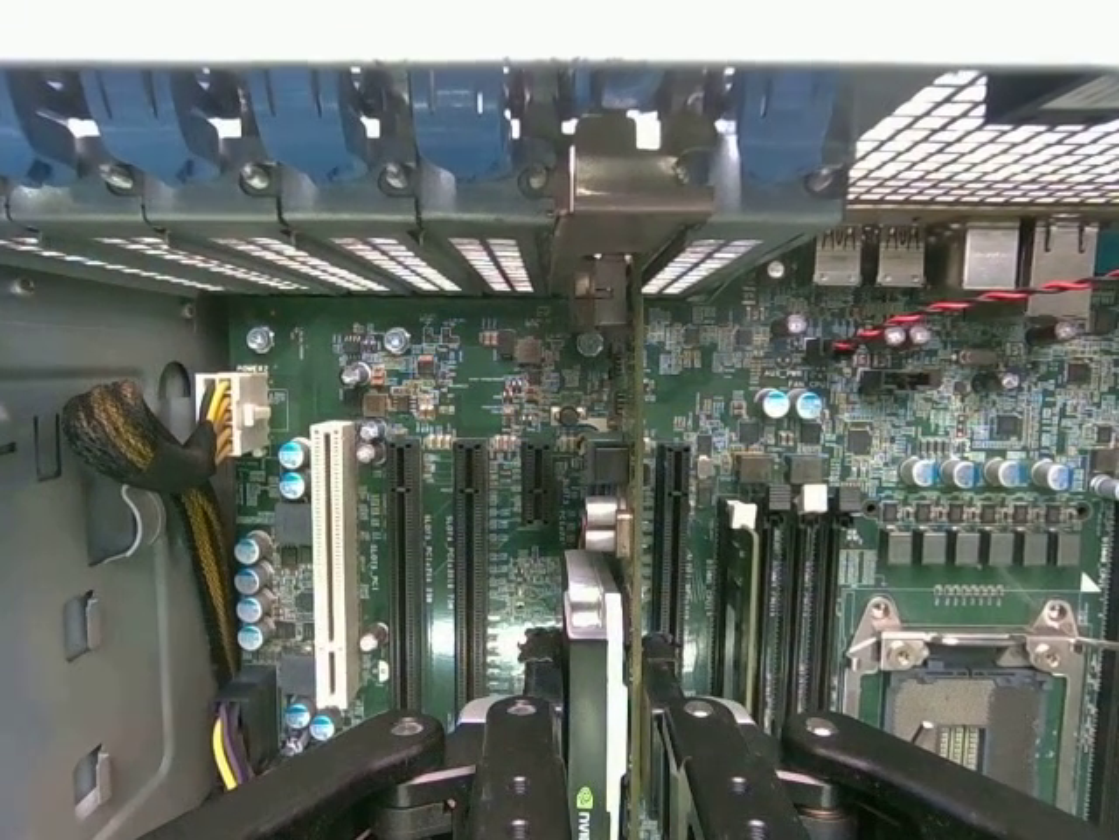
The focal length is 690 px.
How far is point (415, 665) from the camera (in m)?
0.218
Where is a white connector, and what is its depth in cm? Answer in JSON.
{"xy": [334, 560], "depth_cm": 20.5}
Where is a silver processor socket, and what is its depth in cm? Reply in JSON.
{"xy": [964, 700], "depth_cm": 21.7}
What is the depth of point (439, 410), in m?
0.212
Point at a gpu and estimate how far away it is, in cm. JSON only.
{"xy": [595, 615], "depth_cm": 13.2}
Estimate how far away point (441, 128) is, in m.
0.087
